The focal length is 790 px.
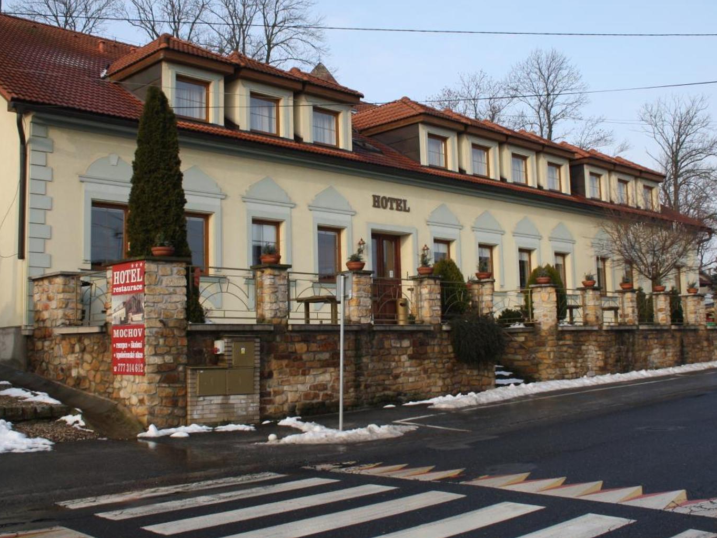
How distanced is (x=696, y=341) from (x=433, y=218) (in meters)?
11.0

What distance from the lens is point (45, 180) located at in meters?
15.0

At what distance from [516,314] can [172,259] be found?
11.0m

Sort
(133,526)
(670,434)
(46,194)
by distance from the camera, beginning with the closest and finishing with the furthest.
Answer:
(133,526) < (670,434) < (46,194)

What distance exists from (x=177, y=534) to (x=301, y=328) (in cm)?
828

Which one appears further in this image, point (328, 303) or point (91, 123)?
point (328, 303)

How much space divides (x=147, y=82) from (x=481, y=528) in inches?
581

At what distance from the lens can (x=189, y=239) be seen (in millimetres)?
17390

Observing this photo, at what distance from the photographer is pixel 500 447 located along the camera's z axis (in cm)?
1045

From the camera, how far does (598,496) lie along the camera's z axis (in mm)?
7317

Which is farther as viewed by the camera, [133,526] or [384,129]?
[384,129]

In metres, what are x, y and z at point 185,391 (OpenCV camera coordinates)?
(-2.74, 1.94, 12.57)

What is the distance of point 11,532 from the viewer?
6.41m

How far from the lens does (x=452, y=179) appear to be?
23.0m

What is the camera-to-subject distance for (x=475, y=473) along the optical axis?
8.67 m

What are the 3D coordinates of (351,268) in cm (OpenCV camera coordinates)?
(-14, -1, 1579)

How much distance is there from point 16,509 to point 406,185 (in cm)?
1607

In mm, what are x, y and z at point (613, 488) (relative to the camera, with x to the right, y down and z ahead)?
(2431, 2086, 7642)

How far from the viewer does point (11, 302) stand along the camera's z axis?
15063 millimetres

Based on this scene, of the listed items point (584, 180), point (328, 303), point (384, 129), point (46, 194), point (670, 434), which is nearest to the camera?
point (670, 434)

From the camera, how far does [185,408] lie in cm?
1252

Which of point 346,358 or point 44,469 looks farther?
point 346,358

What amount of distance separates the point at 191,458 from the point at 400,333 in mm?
6963
